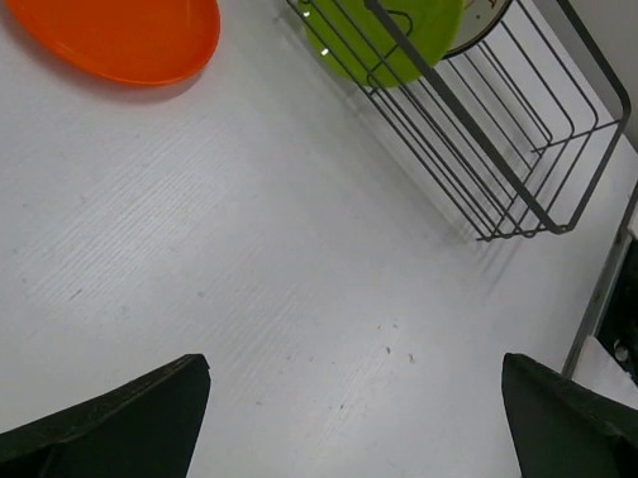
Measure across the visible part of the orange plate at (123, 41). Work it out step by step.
Physical span ≈ 12.4 cm
Edge pixels: (41, 42), (217, 42)
Span in pixels = 217 − 41 = 176 px
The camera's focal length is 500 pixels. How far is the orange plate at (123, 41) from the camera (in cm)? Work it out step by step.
Distance from the camera = focal length × physical span / span in pixels = 500 × 12.4 / 176 = 35.2 cm
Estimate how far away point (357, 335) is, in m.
0.44
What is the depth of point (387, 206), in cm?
48.2
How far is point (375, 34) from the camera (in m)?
0.43
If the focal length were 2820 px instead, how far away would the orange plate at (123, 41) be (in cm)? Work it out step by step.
Distance from the camera = focal length × physical span / span in pixels = 2820 × 12.4 / 176 = 198.7 cm
